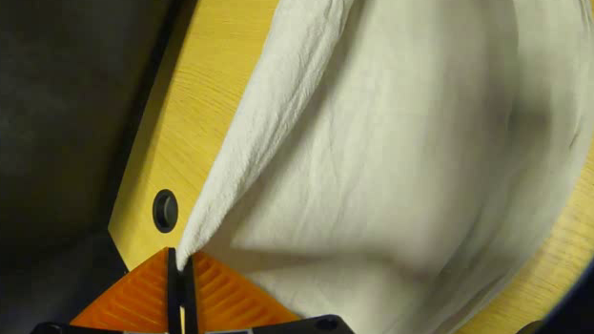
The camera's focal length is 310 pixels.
Question: From the camera's point of view, is the point at (301, 145) or the point at (65, 247) farther away? Answer in a sentence.
Answer: In this photo, of the point at (65, 247) and the point at (301, 145), the more distant one is the point at (65, 247).

Question: Check whether the distance from the camera to the point at (399, 11) exceeds 200 mm. Return a boolean.
Answer: False

Question: Please tell me the depth of the point at (40, 138) as seen from the camera. Tell me briefly.
Answer: The depth of the point at (40, 138) is 209 mm.

Question: what depth is the point at (92, 245) at
Answer in a sentence.
Answer: The point at (92, 245) lies at roughly 332 mm from the camera.

